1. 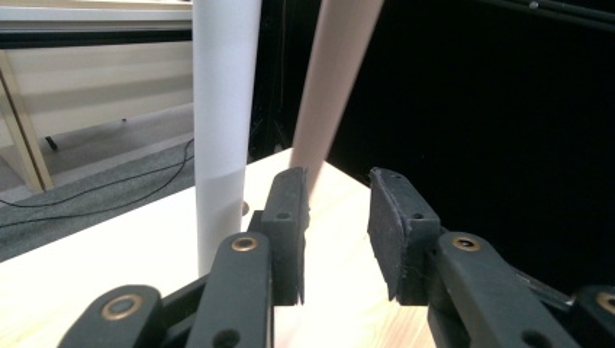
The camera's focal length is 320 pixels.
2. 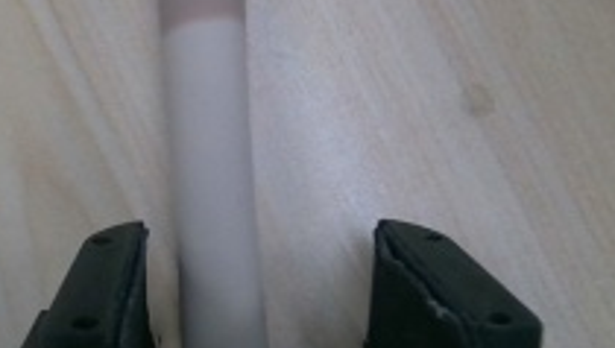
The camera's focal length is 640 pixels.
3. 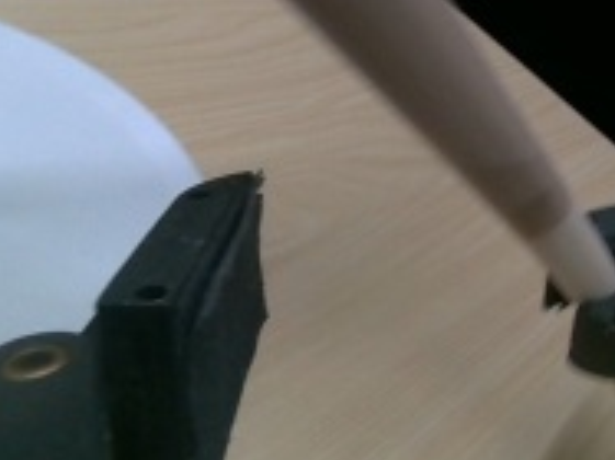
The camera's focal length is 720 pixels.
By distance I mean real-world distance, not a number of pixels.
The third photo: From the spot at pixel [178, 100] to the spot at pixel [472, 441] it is 18.8 centimeters.
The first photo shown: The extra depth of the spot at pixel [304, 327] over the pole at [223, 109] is 27.8 centimeters.
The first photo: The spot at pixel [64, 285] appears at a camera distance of 36.3 centimeters.
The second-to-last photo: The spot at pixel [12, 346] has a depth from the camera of 10.4 centimeters.
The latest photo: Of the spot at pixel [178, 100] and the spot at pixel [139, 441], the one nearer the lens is the spot at pixel [139, 441].
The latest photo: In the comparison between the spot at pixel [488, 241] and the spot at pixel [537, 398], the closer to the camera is the spot at pixel [537, 398].
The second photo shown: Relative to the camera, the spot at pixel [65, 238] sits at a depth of 11.0 centimeters.
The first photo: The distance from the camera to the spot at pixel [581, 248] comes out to 103.6 centimeters.
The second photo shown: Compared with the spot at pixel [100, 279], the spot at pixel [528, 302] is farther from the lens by 4.0 centimeters.
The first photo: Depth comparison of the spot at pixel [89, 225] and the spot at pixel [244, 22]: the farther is the spot at pixel [89, 225].
